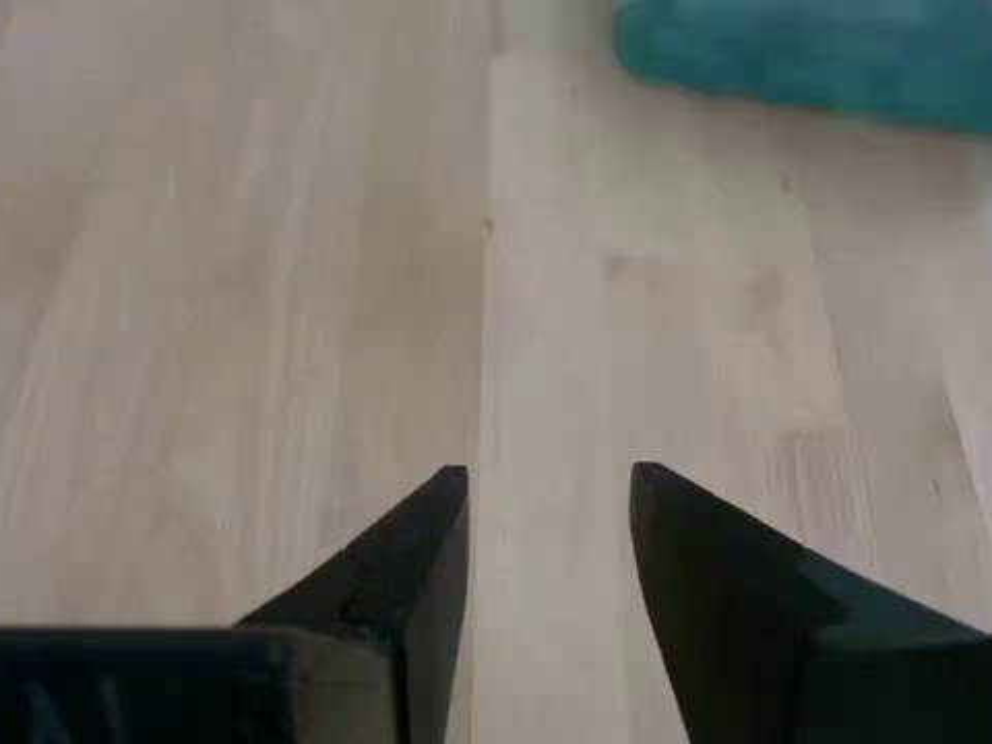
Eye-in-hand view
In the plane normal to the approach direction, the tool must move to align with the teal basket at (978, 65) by 20.1 cm right and 8.1 cm up.
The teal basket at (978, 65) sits 28.3 cm from the camera.
